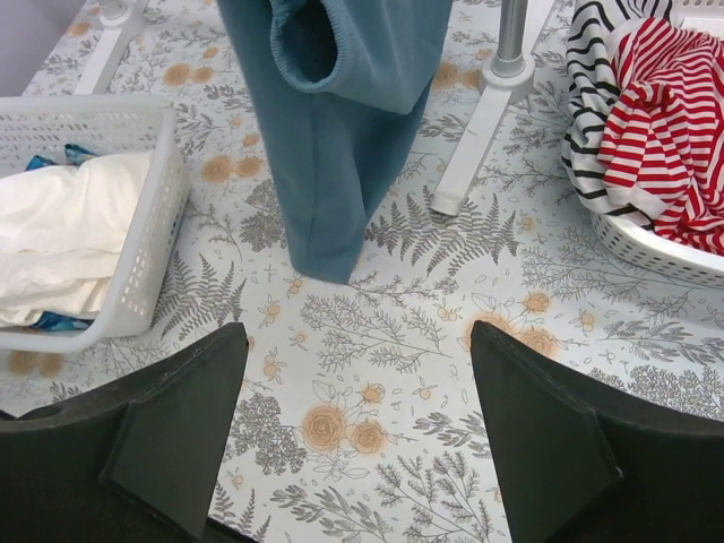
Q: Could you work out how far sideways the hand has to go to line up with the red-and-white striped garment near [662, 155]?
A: right by 209mm
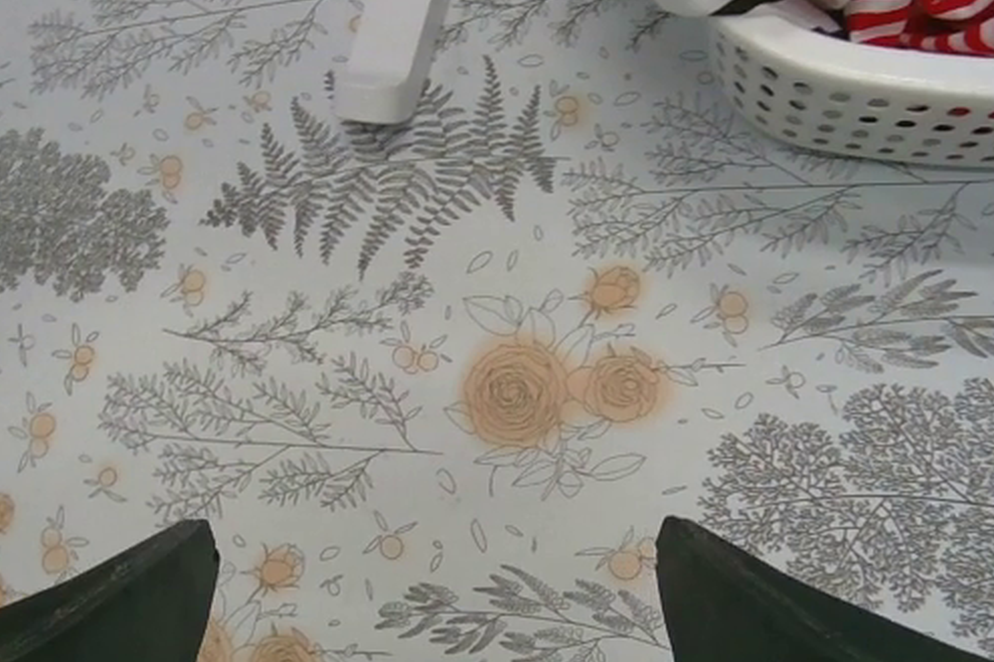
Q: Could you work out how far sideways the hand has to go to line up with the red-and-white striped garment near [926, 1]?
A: right by 148mm
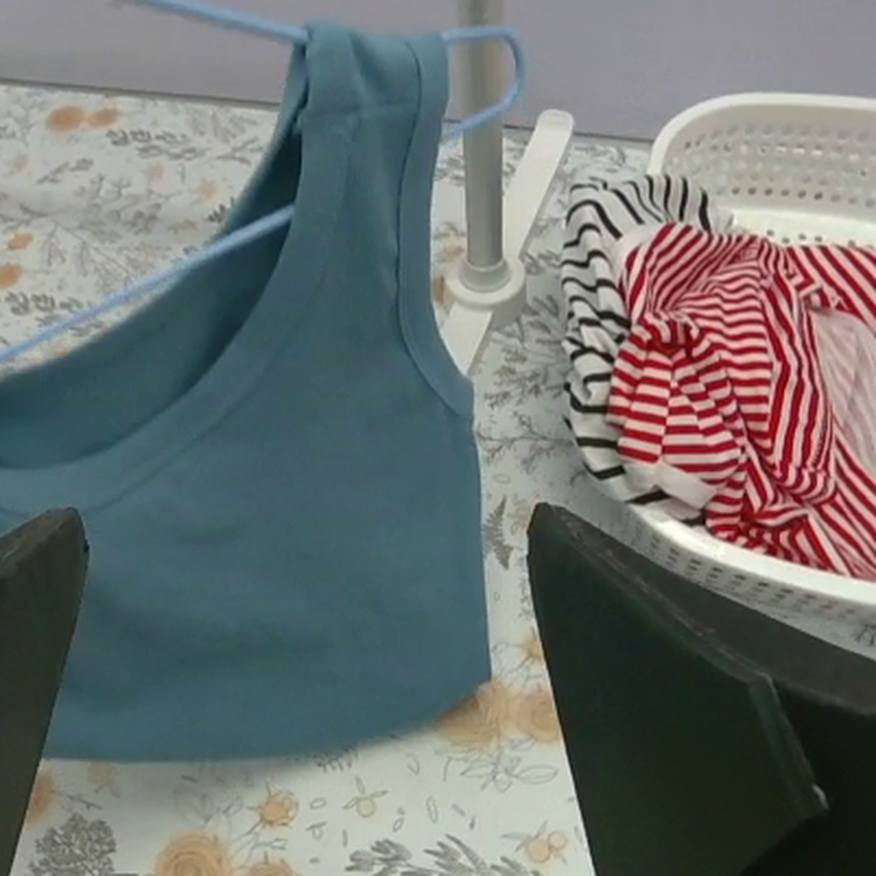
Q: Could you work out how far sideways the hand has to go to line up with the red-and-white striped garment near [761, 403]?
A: right by 234mm
